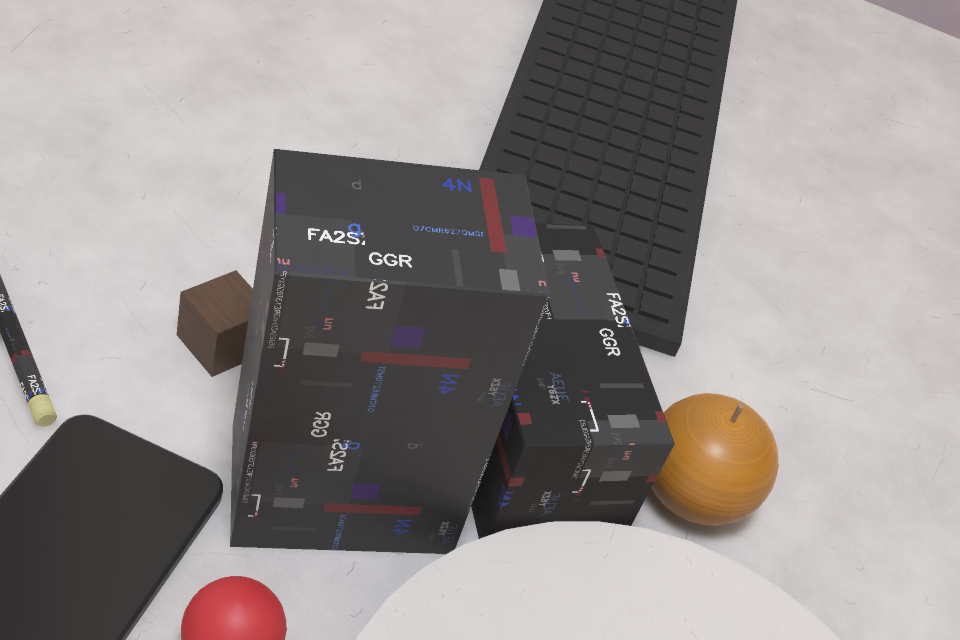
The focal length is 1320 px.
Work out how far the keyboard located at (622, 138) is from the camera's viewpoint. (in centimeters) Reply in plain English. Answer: The camera is 78.6 cm from the keyboard located at (622, 138).
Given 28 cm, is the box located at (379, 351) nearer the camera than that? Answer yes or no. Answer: No.
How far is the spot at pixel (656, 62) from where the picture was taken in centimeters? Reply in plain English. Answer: Looks like 85.8 cm.
